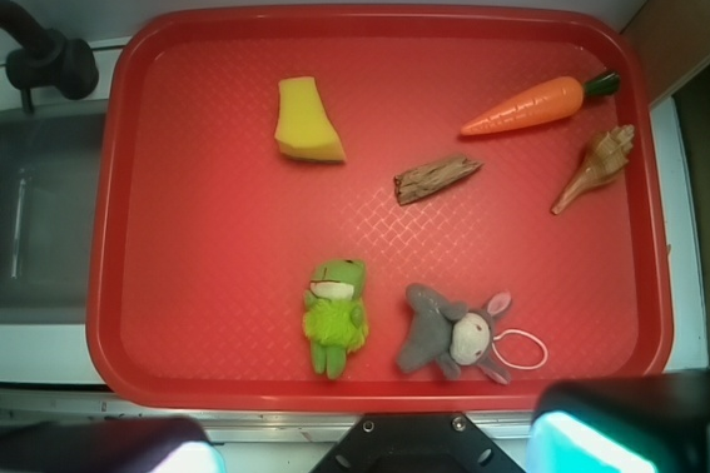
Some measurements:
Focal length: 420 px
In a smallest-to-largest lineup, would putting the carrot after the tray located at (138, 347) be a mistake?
Yes.
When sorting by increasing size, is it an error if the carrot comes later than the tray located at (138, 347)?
Yes.
